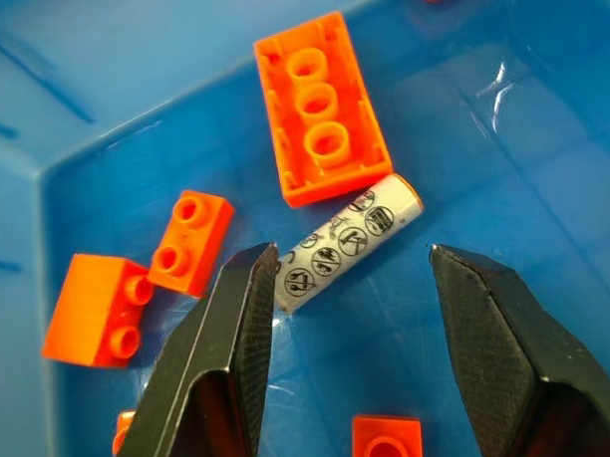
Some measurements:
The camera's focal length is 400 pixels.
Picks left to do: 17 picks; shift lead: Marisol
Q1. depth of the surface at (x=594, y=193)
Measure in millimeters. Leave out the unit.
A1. 118

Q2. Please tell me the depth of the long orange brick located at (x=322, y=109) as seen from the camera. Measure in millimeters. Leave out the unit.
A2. 134

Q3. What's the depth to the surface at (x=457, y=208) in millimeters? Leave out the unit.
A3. 125

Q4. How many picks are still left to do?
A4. 17 picks

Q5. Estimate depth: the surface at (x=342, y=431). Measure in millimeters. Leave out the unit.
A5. 110

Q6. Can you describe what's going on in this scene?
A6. Two dark gripper fingers reach down into a blue plastic container. Inside are several orange toy bricks and a pale cylinder printed with small black symbols. The cylinder lies between the gripper fingers and the largest brick.

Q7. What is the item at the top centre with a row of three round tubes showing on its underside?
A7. An upside-down orange toy brick

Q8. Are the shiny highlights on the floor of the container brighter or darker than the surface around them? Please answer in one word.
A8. Brighter

